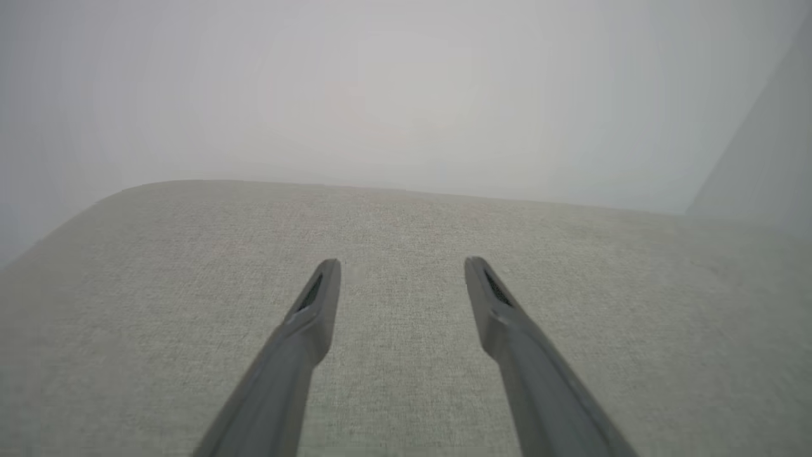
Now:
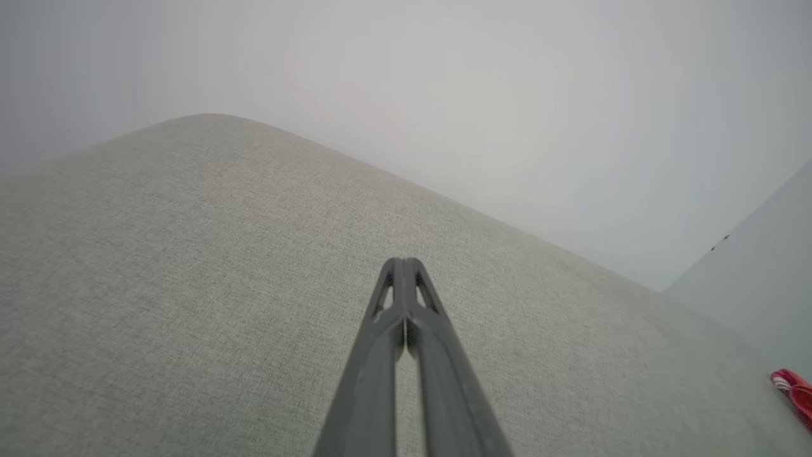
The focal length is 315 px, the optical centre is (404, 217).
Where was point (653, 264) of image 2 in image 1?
[668, 183]
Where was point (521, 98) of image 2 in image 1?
[466, 51]
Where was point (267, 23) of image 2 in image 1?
[153, 65]
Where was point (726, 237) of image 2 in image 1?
[737, 129]
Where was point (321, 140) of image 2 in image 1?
[265, 173]
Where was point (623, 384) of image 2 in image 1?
[706, 377]
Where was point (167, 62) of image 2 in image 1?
[68, 147]
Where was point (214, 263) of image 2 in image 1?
[103, 430]
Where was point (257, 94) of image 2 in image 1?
[176, 147]
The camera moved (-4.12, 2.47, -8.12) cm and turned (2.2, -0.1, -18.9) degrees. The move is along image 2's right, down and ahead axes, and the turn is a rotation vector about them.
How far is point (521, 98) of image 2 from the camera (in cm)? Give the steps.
Match in image 1: (466, 51)
Lens distortion: small
Corrected for the turn = (466, 51) rotated by (-2.2, 0.1, 18.9) degrees = (513, 94)
Shift in x = 513 - 521 = -8 px, too small to triangulate
Depth by eye ~ 56.3 cm
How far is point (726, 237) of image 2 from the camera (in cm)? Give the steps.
Match in image 1: (737, 129)
Lens distortion: too large to triangulate
Depth by eye ~ 66.4 cm
